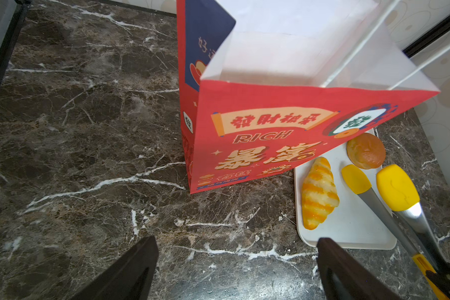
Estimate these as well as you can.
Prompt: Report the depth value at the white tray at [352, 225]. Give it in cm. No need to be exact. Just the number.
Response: 39

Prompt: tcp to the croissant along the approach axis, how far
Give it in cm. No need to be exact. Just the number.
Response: 20

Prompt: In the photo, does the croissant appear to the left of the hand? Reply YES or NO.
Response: NO

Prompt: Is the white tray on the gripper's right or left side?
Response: right

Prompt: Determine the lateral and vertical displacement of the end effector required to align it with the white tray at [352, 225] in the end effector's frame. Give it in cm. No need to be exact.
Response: right by 27 and down by 24

